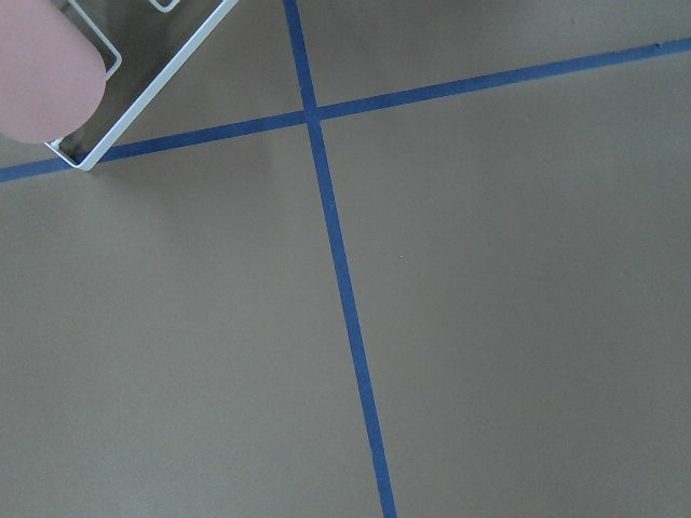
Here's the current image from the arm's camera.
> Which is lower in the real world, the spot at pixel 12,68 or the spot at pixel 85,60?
The spot at pixel 85,60 is lower.
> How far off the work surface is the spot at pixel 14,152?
Its height is 0 mm.
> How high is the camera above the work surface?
The camera is at 372 mm.
